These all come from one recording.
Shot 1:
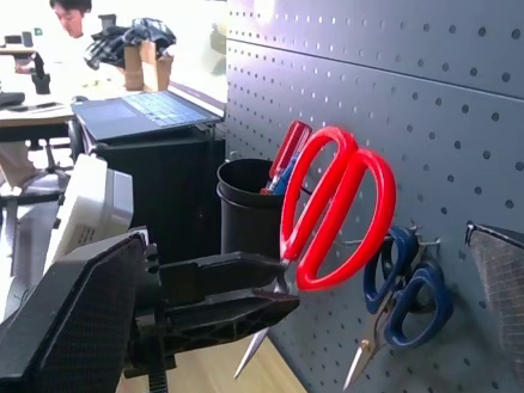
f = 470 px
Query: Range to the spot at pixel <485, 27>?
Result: 26.6 centimetres
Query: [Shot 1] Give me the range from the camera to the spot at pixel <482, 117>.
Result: 27.4 centimetres
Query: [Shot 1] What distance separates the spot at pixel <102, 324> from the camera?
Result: 8.0 centimetres
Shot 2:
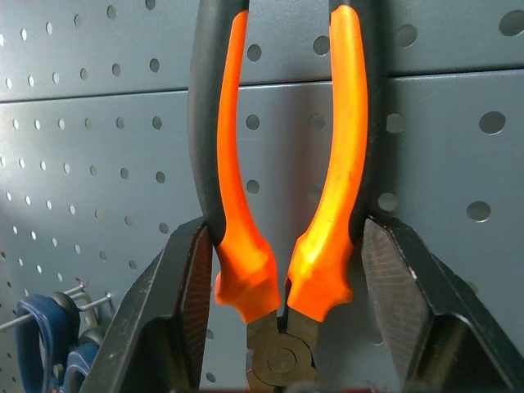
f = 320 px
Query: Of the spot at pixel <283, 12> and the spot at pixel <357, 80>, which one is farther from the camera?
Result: The spot at pixel <283, 12>
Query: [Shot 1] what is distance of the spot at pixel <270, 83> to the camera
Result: 55.1 centimetres
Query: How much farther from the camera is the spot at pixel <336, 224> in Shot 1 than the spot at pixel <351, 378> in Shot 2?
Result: 11.4 centimetres
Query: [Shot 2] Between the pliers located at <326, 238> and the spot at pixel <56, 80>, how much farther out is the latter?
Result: 8.0 centimetres
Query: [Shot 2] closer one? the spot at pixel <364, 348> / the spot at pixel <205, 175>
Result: The spot at pixel <205, 175>
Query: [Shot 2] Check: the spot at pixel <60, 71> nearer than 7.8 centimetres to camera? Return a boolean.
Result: False
